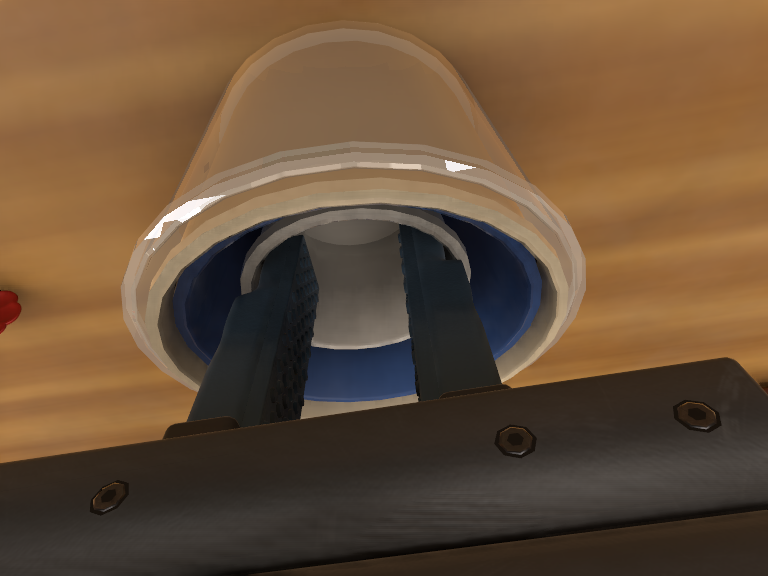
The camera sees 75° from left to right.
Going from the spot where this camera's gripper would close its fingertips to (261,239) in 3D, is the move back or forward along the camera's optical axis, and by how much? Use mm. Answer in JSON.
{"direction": "back", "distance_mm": 30}

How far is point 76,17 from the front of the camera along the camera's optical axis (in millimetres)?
134

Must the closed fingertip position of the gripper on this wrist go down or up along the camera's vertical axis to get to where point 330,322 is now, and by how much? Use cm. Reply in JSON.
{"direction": "down", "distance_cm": 2.2}

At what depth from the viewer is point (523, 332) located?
0.464ft

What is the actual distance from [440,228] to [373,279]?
0.182 ft

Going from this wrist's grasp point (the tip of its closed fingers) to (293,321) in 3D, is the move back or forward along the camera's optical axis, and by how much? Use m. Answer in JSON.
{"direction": "back", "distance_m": 0.035}

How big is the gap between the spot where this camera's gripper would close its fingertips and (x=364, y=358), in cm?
4.1

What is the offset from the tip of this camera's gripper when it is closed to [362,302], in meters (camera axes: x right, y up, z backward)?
(0.001, -0.015, -0.018)

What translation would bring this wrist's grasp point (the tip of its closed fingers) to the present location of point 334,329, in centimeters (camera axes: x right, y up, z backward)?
(-0.8, -2.4, -1.2)

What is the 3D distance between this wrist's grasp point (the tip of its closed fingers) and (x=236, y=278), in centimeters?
3.9

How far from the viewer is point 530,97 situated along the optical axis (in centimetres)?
16.6

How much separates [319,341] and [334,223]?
4.2 centimetres

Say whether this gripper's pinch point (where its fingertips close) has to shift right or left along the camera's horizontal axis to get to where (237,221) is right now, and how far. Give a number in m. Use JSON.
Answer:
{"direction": "left", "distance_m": 0.019}

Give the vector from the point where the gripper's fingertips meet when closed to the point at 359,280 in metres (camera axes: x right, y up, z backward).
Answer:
(0.000, -0.008, -0.023)

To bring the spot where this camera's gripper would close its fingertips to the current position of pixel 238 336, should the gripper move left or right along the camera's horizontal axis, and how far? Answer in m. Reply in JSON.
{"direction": "left", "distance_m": 0.023}

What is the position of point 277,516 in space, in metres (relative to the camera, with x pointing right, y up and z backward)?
(-0.012, -0.026, -0.056)

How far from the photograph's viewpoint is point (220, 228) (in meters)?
0.092

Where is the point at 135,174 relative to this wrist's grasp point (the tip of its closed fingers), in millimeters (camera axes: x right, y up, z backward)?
(-80, 30, -25)

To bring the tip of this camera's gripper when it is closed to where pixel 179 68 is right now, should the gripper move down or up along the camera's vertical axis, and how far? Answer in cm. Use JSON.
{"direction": "up", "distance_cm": 5.5}

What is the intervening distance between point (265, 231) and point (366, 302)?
0.185 feet
